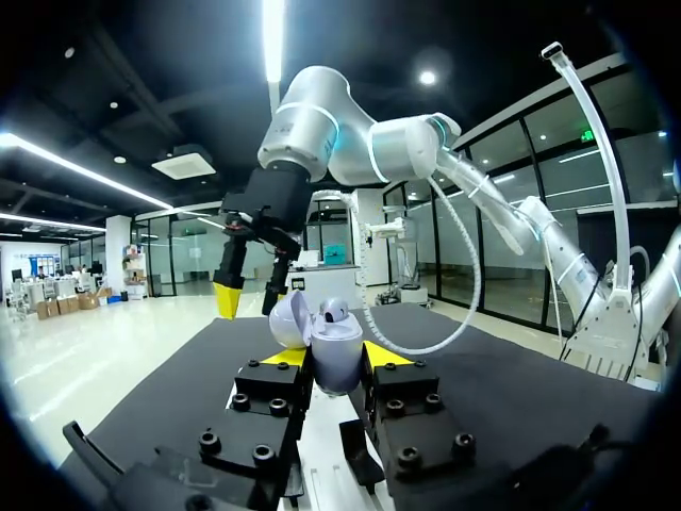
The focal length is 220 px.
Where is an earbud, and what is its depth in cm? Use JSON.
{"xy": [334, 308], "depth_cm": 11.8}
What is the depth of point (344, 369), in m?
0.107
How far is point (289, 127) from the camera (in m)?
0.242
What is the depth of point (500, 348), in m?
0.314
